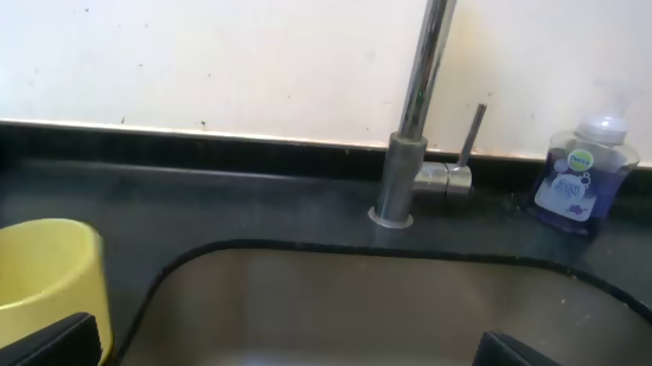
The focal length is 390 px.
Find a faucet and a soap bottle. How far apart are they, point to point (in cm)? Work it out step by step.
Faucet: at (434, 175), depth ≈ 39.7 cm
Soap bottle: at (592, 160), depth ≈ 41.0 cm
Offset across the image ≈ 17.5 cm
Depth offset = 41.0 − 39.7 = 1.3 cm
Total distance = √(offset across the image² + depth offset²) = √(17.5² + 1.3²) = 17.5 cm
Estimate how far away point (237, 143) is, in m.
0.469
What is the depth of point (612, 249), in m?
0.404
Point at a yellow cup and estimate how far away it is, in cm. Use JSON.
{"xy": [42, 252], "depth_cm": 23.9}
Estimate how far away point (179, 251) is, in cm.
35.0
